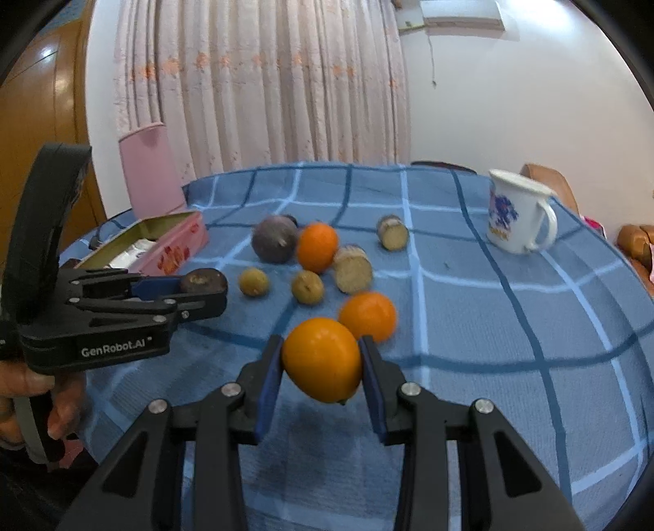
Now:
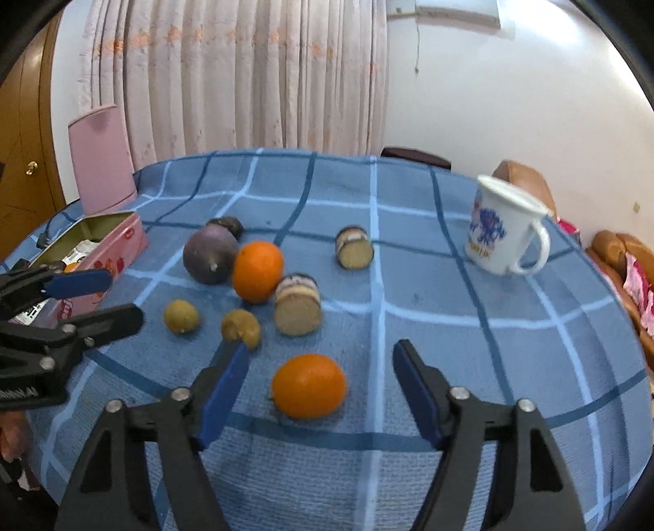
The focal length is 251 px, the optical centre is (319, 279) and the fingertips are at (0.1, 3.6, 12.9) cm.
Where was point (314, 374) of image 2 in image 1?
[373, 304]
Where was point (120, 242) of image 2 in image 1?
[187, 234]
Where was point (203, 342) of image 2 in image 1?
[273, 301]
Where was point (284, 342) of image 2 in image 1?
[343, 298]
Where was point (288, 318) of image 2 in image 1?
[346, 277]
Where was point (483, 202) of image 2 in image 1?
[496, 190]
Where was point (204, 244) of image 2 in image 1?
[272, 227]
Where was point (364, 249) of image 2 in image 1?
[401, 232]
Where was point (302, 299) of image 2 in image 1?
[357, 259]
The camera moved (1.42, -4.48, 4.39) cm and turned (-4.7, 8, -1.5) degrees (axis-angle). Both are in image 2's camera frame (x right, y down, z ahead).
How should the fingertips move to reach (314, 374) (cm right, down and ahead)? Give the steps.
Match in image 1: (373, 304)
Lens distortion: small
With the camera's turn undone = (373, 304) rotated by (4.7, -8, 1.5) degrees = (337, 284)
Shift in y = 284 - 374 = -90 px
Pixels from centre = 284 - 279 = 5 px
Depth = (focal length * move down - pixels from centre * move ahead) / shift = (251 * (-4.48) - 5 * 4.39) / (-90) = (-1124.48 - 21.95) / (-90) = -1146.43 / (-90) = 12.7 cm
Right of the camera: about -0.2 cm
Down from the camera: about 5.0 cm
Offset = (right, down, depth) - fingertips = (-0.2, 5.0, 12.7) - (0.1, 3.6, 12.9) = (-0.3, 1.4, -0.2) cm
If I closed now, would that point be between the fingertips? maybe
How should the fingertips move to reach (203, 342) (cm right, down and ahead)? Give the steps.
Match in image 1: (273, 301)
Lens distortion: too large to triangulate
Depth: about 16.4 cm
Right of the camera: about -8.4 cm
Down from the camera: about 4.5 cm
Offset = (right, down, depth) - fingertips = (-8.4, 4.5, 16.4) - (0.1, 3.6, 12.9) = (-8.5, 0.9, 3.5) cm
If I closed now, would that point be between the fingertips? no
